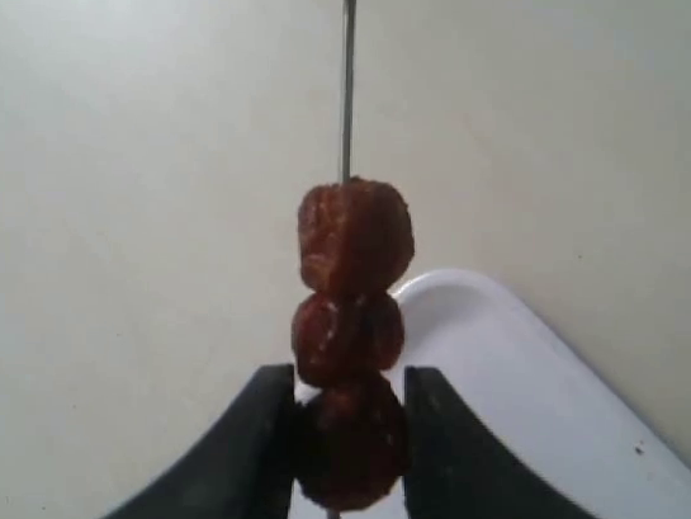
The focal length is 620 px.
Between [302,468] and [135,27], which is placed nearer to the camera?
[302,468]

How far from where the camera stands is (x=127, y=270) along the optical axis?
292 millimetres

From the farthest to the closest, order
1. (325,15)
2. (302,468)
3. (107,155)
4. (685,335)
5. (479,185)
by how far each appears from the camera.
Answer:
(107,155)
(325,15)
(479,185)
(685,335)
(302,468)

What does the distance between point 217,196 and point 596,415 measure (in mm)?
179

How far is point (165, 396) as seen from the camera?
278 millimetres

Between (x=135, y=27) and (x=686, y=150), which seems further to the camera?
(x=135, y=27)

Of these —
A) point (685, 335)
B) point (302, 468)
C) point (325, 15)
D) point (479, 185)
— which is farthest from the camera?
point (325, 15)

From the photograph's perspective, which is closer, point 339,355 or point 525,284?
point 339,355

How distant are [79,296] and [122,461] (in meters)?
0.08

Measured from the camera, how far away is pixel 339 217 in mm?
112

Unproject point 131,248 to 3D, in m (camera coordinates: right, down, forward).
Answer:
(-0.100, -0.005, 0.293)

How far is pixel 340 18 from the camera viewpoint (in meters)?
0.27

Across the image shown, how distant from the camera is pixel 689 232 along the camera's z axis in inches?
8.79

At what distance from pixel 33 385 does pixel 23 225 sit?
0.08 m

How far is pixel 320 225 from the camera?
115mm

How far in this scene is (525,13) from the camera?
9.78 inches

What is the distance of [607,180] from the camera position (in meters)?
0.23

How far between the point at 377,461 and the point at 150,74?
250mm

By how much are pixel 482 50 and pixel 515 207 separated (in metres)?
0.07

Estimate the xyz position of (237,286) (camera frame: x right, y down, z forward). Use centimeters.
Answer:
(-4.7, 1.2, 27.4)

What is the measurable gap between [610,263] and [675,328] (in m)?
0.03

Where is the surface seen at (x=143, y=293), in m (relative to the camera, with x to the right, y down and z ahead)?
(-0.092, 0.016, 0.288)

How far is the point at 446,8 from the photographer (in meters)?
0.26
